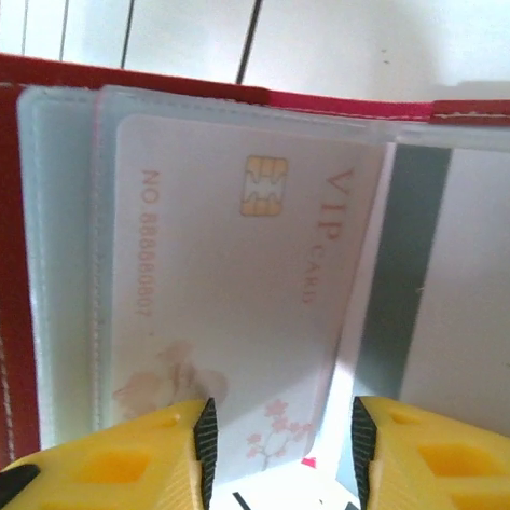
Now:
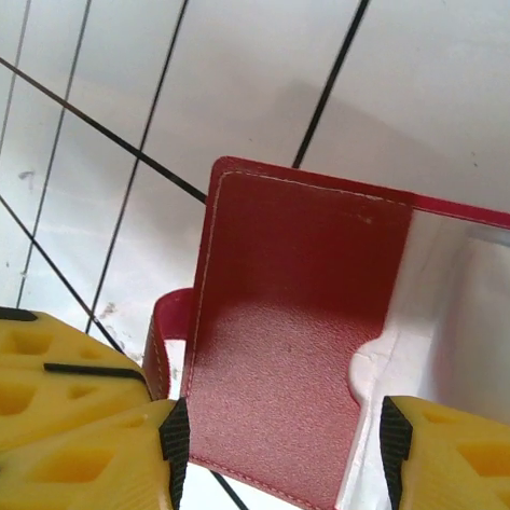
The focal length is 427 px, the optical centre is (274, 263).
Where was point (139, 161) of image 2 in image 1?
hidden
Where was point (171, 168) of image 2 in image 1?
hidden
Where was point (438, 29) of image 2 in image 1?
out of view
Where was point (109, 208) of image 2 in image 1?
hidden
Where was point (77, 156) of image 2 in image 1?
hidden
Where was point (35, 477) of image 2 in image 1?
on the gripper
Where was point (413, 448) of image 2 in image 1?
on the gripper
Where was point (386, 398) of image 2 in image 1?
on the gripper
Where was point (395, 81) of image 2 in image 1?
out of view
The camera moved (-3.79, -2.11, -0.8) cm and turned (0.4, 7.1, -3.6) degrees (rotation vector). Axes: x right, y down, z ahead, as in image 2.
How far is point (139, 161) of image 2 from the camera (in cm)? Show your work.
In image 1: hidden, so can't triangulate
Depth by eye ~ 22.2 cm
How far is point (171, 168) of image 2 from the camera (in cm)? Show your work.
In image 1: hidden, so can't triangulate
Depth by eye ~ 20.5 cm
